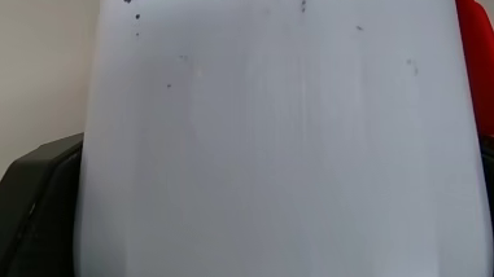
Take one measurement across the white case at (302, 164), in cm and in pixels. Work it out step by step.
Actual size ≈ 5.8 cm
Opposite edges: (83, 174), (478, 157)
Apparent size = sqrt((478 - 83)^2 + (174 - 157)^2) = 395 px
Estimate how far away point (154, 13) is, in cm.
7.8
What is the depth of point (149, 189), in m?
0.071
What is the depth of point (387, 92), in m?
0.073
